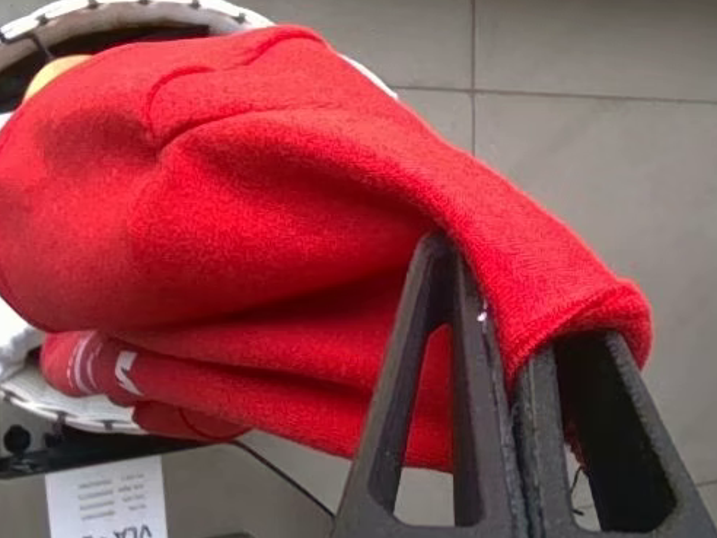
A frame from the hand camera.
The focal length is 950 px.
Query: What depth would a depth sensor at the camera report for pixel (703, 449)? Use centimeters.
Result: 154
Query: How long would a straight line from pixel (623, 147) to pixel (662, 263) be? Use centimeters.
Result: 20
Query: Straight-line distance, pixel (703, 449) to pixel (424, 25)? Use centimeters.
Result: 84
Query: Pixel (713, 250) is it farther from camera than pixel (187, 10)? Write 1 for yes and 0 for no.
Result: 1
Query: please estimate depth for pixel (623, 147)
Use centimeters.
Result: 142
Query: How far into the scene is pixel (424, 25), counting from the camera? Use centimeters.
Result: 127
Query: Tell me if pixel (662, 263) is beyond 200 centimeters from the camera. Write 1 for yes and 0 for no.
Result: 0
